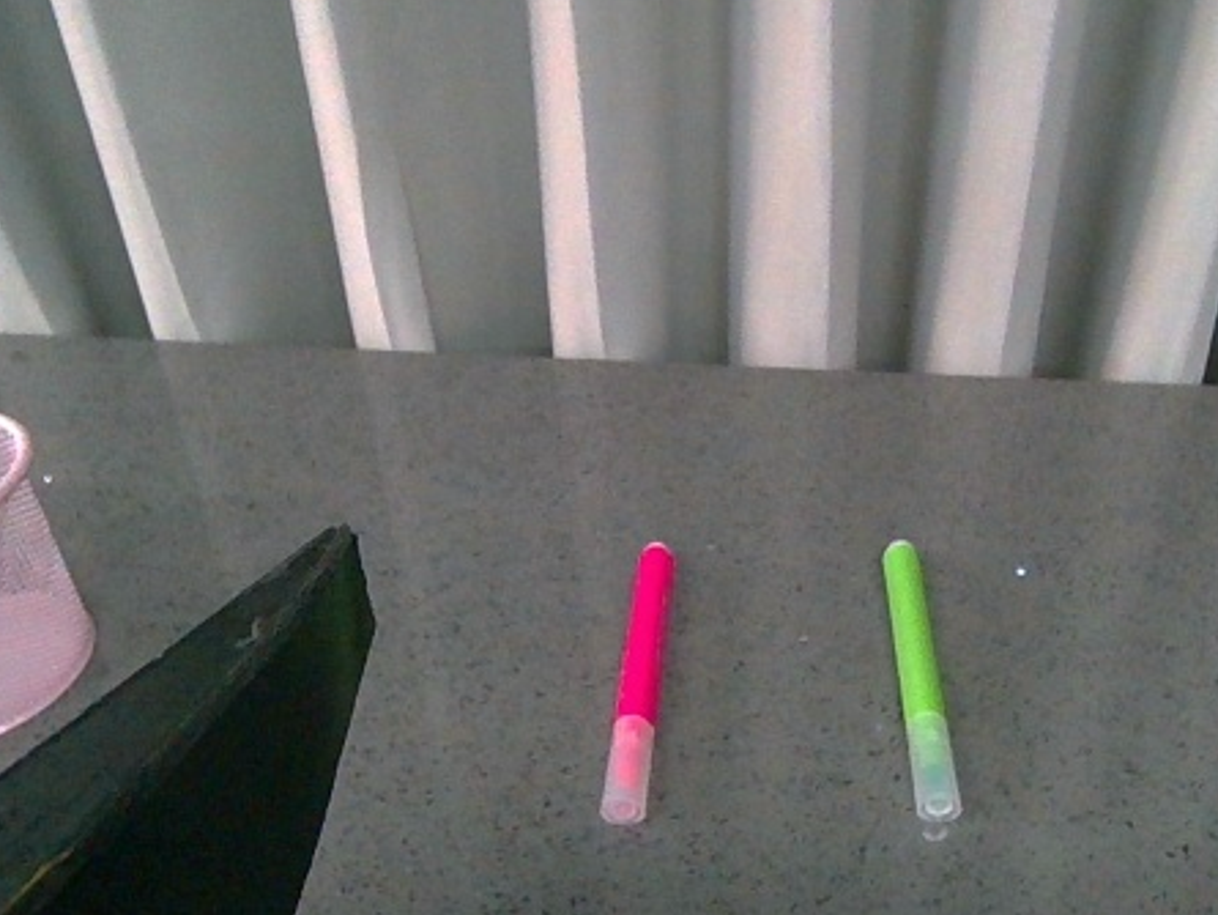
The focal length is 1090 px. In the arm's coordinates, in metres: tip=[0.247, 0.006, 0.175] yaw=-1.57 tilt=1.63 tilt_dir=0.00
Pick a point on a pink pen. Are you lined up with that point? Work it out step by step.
Pink pen: at (641, 661)
Spot straight below the gripper: below the image
Gap right in the image ≈ -0.041 m
Gap up in the image ≈ 0.244 m
Image right, in the arm's axes = (cos(yaw), sin(yaw)) = (cos(-1.57), sin(-1.57)) = (0.001, -1.000)
Image up, in the arm's axes = (-sin(yaw), cos(yaw)) = (1.000, 0.001)
Move = gap right × image right + gap up × image up = -0.041 × (0.001, -1.000) + 0.244 × (1.000, 0.001) = (0.244, 0.041) m
Target = tip + move = (0.247, 0.006) + (0.244, 0.041) = (0.491, 0.047) m
Distance to move = √(0.244² + 0.041²) = 0.247 m
Lined up (within 0.02 m)? 0.247 ≥ 0.02, so no
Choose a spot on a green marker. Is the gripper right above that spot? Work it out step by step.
Green marker: at (915, 661)
Spot straight below the gripper: below the image
Gap right in the image ≈ 0.068 m
Gap up in the image ≈ 0.246 m
Image right, in the arm's axes = (cos(yaw), sin(yaw)) = (cos(-1.57), sin(-1.57)) = (0.001, -1.000)
Image up, in the arm's axes = (-sin(yaw), cos(yaw)) = (1.000, 0.001)
Move = gap right × image right + gap up × image up = 0.068 × (0.001, -1.000) + 0.246 × (1.000, 0.001) = (0.246, -0.068) m
Target = tip + move = (0.247, 0.006) + (0.246, -0.068) = (0.493, -0.062) m
Distance to move = √(0.246² + (-0.068)²) = 0.255 m
Lined up (within 0.02 m)? 0.255 ≥ 0.02, so no
